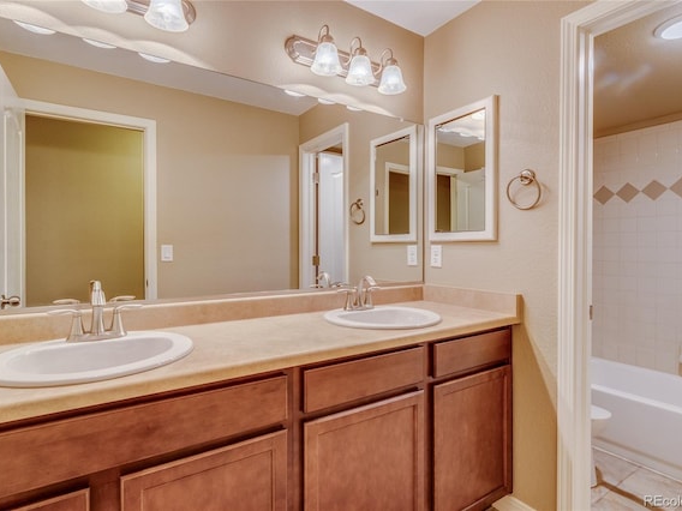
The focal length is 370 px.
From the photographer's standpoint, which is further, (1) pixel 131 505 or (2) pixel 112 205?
(2) pixel 112 205

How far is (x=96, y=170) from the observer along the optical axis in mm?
1333

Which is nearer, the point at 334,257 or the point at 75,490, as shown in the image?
the point at 75,490

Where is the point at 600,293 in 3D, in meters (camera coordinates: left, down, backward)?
(-2.16, 0.31, -3.08)

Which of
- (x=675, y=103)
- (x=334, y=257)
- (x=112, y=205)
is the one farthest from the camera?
(x=675, y=103)

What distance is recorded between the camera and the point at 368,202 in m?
2.06

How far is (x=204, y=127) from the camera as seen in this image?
5.08ft

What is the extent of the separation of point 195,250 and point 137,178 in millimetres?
354

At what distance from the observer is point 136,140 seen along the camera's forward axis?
1417 mm

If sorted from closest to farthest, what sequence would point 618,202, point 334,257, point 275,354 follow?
point 275,354
point 334,257
point 618,202

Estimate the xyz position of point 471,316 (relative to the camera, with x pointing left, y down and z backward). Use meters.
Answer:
(-0.58, 0.27, -1.63)

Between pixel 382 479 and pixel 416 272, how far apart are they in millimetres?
1144

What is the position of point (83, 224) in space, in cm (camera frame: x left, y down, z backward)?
(92, -11, -131)

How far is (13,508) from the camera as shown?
72 cm

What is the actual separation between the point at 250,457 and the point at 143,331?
63cm

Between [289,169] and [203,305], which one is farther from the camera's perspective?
[289,169]

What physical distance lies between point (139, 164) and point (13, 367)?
0.82m

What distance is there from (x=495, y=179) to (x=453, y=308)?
66 cm

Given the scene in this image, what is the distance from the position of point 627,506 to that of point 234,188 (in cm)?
232

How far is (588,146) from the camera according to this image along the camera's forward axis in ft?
4.75

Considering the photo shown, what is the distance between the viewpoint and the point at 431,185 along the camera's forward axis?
2121 mm

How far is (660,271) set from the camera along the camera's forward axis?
2745mm

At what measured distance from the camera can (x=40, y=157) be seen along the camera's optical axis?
1232 mm
